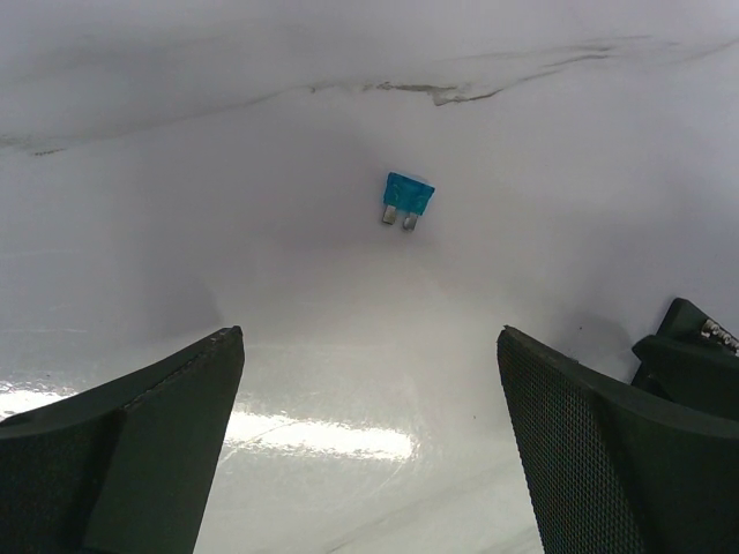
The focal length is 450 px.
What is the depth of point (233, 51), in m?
0.14
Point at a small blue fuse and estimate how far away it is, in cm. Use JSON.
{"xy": [407, 195], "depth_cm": 17.4}
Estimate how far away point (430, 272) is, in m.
0.19
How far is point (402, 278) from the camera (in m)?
0.18
